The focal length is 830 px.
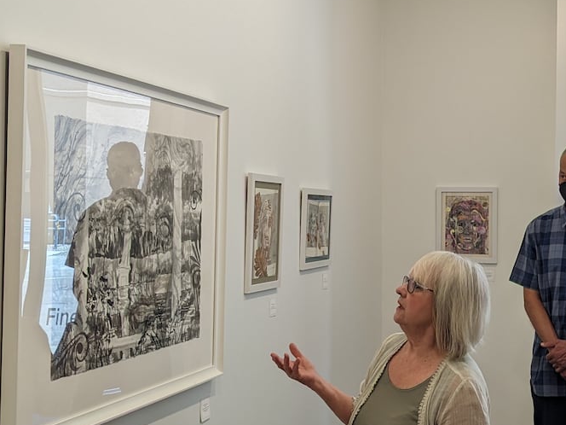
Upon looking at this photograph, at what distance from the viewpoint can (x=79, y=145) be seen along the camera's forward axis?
2.08 m

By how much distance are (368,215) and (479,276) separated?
2267 mm

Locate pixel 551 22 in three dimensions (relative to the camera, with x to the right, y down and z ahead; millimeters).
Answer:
(1473, -1055, 4441)

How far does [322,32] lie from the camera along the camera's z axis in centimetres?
379

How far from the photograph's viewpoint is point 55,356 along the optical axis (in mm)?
2013

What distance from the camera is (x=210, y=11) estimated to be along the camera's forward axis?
2.75 meters

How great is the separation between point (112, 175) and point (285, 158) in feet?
4.08

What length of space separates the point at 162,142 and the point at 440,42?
267 centimetres

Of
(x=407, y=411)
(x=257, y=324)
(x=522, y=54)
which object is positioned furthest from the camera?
(x=522, y=54)

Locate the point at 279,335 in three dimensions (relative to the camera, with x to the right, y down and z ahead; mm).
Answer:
(-8, 480, 3300)

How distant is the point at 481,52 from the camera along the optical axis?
4589mm

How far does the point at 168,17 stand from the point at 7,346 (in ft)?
3.52

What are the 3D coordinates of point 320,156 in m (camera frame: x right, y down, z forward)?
(0.18, -0.25, 3.79)

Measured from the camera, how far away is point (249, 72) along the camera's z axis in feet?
9.93

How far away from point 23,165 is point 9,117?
0.33 feet

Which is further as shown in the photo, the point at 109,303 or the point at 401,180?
the point at 401,180

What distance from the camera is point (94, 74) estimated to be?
2.13 meters

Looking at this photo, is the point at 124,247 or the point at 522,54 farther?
the point at 522,54

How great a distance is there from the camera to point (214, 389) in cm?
278

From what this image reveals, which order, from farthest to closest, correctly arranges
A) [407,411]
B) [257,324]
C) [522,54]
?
[522,54] > [257,324] > [407,411]

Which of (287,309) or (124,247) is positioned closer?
(124,247)

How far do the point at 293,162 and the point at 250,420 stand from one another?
1039 millimetres

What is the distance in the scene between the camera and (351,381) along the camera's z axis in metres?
4.22
